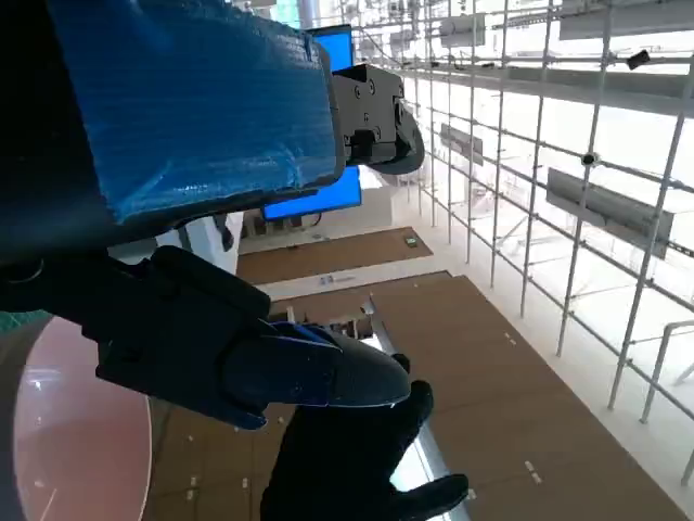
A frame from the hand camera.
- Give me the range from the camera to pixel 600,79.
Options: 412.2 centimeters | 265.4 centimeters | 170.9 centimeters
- 265.4 centimeters
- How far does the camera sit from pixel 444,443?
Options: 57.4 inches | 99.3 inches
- 99.3 inches
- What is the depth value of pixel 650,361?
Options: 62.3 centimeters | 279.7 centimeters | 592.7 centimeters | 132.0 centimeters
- 279.7 centimeters
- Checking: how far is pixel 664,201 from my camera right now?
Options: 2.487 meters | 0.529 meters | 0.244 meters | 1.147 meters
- 2.487 meters
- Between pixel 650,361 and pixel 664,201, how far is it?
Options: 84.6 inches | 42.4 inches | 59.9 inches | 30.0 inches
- 42.4 inches
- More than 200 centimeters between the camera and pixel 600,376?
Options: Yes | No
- Yes
